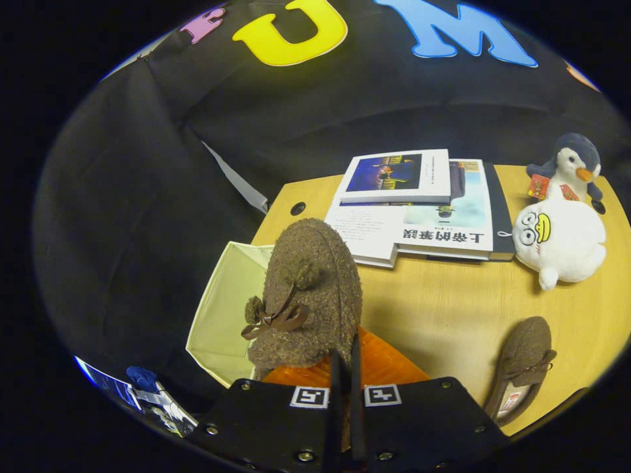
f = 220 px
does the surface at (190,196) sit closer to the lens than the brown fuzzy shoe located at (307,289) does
No.

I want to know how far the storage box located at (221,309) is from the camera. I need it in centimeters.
37.7 cm.

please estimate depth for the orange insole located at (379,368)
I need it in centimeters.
8.2 cm.

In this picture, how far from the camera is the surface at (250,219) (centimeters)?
107.3 cm.

